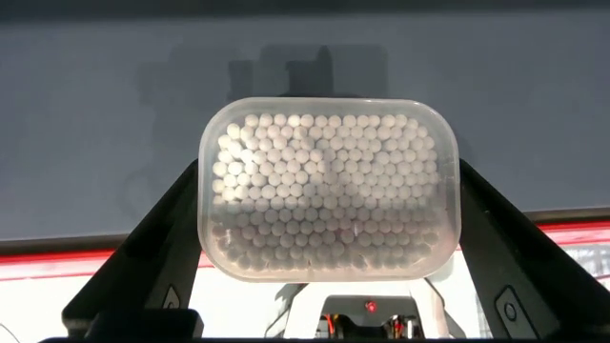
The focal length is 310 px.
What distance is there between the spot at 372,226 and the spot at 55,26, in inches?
8.9 inches
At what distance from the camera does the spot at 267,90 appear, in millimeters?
196 millimeters
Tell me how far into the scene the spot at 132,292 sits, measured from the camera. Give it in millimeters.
70 millimeters
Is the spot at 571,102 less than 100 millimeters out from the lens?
no
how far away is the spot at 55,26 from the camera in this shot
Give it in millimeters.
192 millimeters
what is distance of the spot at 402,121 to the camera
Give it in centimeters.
11.1 centimeters
